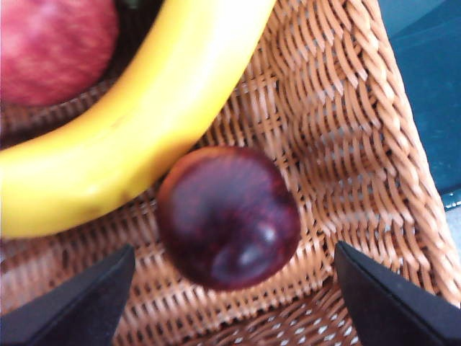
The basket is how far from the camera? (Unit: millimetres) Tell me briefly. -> 148 mm from the camera.
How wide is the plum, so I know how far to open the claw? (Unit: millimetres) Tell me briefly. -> About 54 mm.
